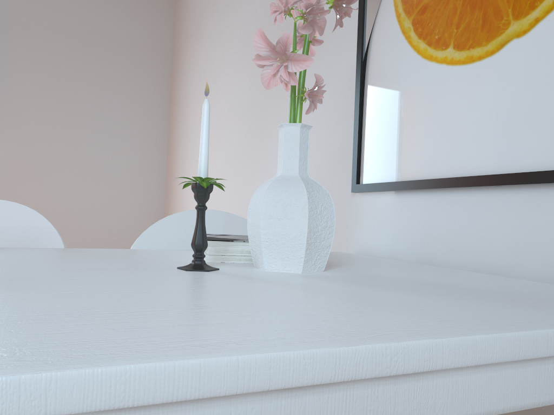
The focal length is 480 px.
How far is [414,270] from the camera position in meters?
0.87

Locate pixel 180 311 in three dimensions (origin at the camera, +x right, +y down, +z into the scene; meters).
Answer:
(-0.07, 0.10, 0.42)

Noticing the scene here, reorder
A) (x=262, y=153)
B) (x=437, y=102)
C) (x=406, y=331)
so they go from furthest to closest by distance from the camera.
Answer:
(x=262, y=153), (x=437, y=102), (x=406, y=331)

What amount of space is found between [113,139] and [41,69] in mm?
609

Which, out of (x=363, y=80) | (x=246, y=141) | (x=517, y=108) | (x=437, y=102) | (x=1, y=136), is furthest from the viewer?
(x=1, y=136)

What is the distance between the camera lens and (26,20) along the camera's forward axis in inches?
118

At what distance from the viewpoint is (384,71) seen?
1.20 meters

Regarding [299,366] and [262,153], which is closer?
[299,366]

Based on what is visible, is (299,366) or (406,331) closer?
(299,366)

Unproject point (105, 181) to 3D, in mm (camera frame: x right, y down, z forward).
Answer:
(-1049, -136, 3195)

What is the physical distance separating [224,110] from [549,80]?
1.66m

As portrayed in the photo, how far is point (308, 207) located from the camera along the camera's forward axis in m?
0.73

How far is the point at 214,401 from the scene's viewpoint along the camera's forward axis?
30 centimetres

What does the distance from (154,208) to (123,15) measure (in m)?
1.33

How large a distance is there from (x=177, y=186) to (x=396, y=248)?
2.11 metres

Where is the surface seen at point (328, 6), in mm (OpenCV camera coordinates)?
(203, -605, 1478)

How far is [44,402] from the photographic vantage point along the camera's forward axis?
0.81 feet

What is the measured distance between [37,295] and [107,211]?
285 centimetres

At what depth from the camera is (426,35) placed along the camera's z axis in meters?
1.07

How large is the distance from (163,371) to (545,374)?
34 cm

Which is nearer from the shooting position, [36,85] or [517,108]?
[517,108]

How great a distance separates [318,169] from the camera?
1480 millimetres

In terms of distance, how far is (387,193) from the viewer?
118 cm
